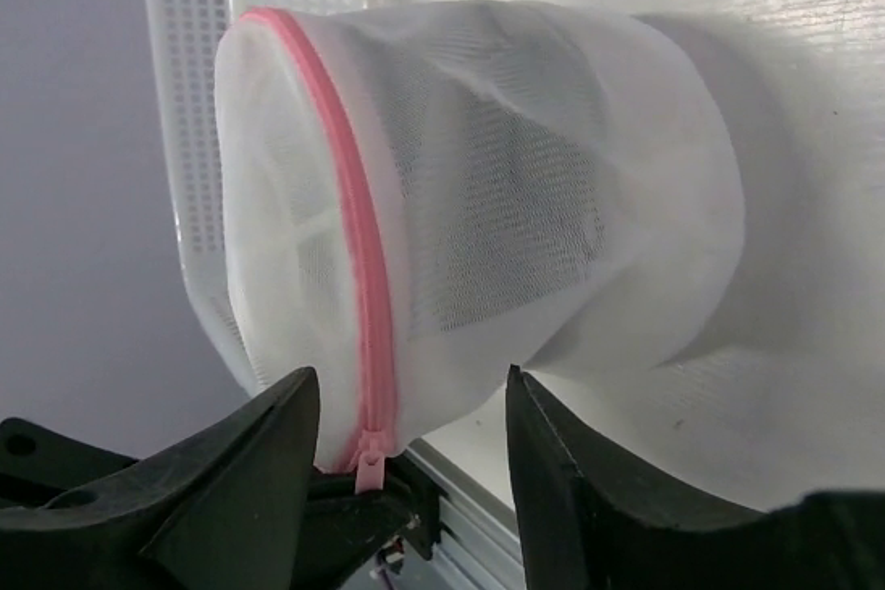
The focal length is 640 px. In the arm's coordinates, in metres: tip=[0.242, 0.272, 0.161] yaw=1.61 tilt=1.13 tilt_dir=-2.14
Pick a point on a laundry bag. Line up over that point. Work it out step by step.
Laundry bag: pixel (428, 159)
Spot straight below the gripper: (792, 287)
Gap right in the image ≈ -0.024 m
Gap up in the image ≈ 0.049 m
Image right, in the arm's axes = (cos(yaw), sin(yaw)) = (cos(1.61), sin(1.61)) = (-0.039, 0.999)
Image up, in the arm's axes = (-sin(yaw), cos(yaw)) = (-0.999, -0.039)
Move = gap right × image right + gap up × image up = -0.024 × (-0.039, 0.999) + 0.049 × (-0.999, -0.039) = (-0.048, -0.026) m
Goal = tip + move = (0.242, 0.272) + (-0.048, -0.026) = (0.194, 0.246) m
Distance to move = √((-0.048)² + (-0.026)²) = 0.055 m
Lined up before the move (within 0.02 m)? 0.055 ≥ 0.02, so no
